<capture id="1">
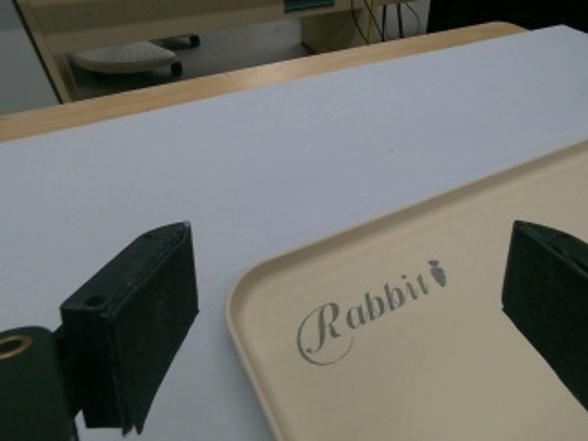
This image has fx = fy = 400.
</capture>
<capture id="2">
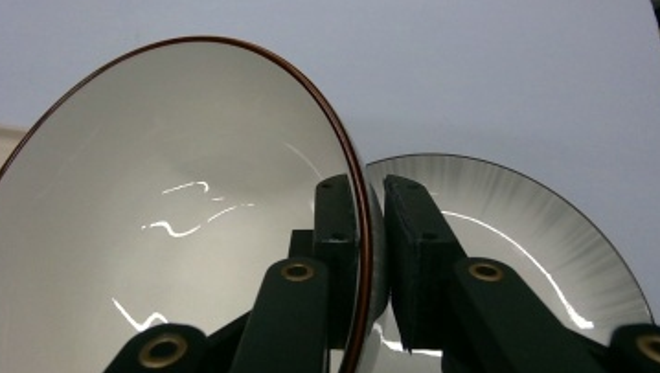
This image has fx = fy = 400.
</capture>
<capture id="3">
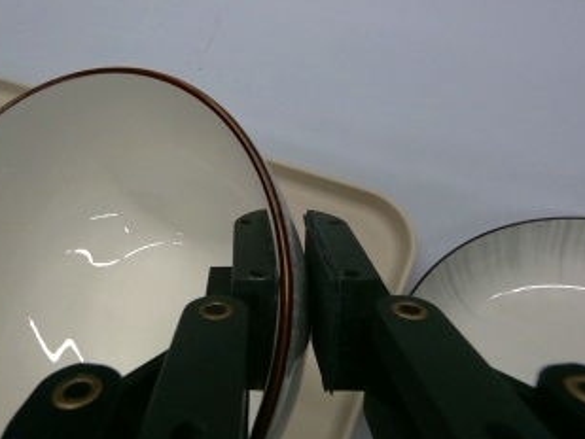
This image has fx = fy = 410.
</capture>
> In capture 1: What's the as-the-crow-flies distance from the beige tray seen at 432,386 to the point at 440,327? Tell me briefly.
About 3.4cm.
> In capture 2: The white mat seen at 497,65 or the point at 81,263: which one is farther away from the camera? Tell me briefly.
The white mat seen at 497,65 is further.
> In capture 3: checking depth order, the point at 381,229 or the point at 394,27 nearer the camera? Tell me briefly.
Closer: the point at 381,229
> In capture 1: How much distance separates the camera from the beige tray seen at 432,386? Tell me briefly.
It's about 19.0cm away.
